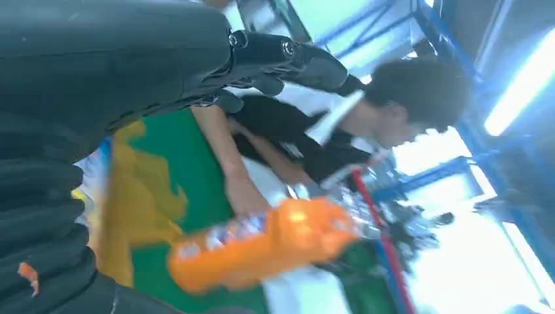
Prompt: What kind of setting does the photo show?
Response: It shows an indoor space with blue metal framing and bright lighting.

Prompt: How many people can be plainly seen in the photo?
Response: One person

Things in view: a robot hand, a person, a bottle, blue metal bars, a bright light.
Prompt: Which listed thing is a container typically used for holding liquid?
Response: Bottle

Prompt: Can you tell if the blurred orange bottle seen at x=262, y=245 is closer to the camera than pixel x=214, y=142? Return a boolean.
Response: true

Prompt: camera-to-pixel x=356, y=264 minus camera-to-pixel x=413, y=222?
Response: -0.93 m

